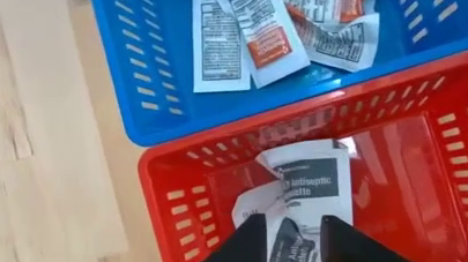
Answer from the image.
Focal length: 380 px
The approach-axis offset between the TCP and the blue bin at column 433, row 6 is 0.09 meters.
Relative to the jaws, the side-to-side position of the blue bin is 0.07 meters to the right.
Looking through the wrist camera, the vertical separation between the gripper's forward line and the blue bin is 0.06 meters up.
